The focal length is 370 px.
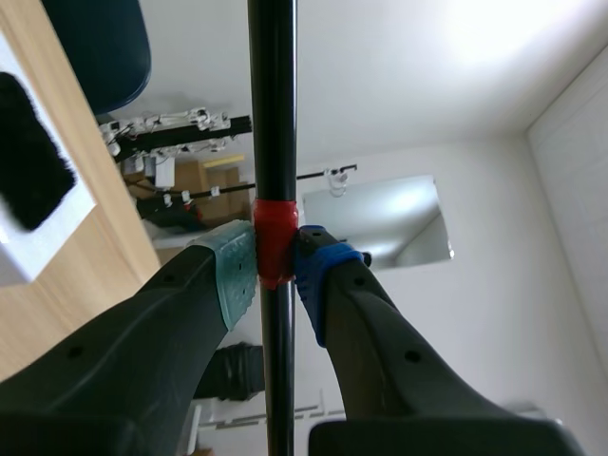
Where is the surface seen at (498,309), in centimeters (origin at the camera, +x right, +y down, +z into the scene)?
(117.8, 52.2, 230.8)

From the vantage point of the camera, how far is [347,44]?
157.9cm

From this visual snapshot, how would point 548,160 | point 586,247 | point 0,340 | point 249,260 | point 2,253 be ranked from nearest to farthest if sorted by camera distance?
point 249,260 → point 2,253 → point 0,340 → point 586,247 → point 548,160

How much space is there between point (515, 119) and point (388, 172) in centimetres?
86.0

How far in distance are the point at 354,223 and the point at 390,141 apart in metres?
0.599

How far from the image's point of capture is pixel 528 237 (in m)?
2.392

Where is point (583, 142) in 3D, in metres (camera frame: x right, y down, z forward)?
(1.501, -0.454, 2.010)

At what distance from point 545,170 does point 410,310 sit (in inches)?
49.76

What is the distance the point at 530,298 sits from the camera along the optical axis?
90.64 inches

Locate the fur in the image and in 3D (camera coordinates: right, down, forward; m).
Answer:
(33,153), at (-0.202, -0.053, 0.269)

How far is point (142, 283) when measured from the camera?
0.571m

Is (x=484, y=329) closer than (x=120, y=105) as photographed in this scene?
No

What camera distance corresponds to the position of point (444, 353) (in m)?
2.283

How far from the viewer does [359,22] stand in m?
1.475

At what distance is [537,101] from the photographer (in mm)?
2176

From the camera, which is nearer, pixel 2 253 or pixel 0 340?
pixel 2 253

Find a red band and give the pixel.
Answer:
(274, 243)

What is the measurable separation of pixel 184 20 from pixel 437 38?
1047mm

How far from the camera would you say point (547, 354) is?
87.33 inches
